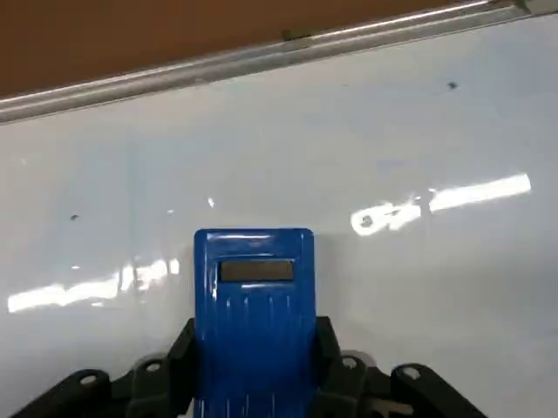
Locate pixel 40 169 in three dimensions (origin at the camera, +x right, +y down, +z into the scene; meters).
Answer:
(-0.143, -0.025, 0.200)

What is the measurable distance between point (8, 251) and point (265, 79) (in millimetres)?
178

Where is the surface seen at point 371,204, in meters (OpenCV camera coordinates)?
(0.049, -0.003, 0.179)

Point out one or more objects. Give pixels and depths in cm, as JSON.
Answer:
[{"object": "eraser", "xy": [253, 300], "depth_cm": 12.9}]

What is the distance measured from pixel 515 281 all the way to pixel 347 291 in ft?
0.26

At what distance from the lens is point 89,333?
17.5cm

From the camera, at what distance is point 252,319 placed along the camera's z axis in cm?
12.8

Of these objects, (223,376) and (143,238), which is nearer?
(223,376)

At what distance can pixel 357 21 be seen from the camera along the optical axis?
208 mm

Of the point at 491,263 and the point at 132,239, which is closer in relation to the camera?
the point at 491,263

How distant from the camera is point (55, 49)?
22.2 cm

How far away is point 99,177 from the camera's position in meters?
0.20

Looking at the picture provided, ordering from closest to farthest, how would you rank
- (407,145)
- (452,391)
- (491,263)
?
(452,391) → (491,263) → (407,145)

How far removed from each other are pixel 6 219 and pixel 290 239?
0.567 ft

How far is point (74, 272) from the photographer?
7.22 inches

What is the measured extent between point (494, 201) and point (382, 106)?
7.7cm

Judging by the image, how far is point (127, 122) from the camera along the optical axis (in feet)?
0.67

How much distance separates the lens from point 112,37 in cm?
22.1
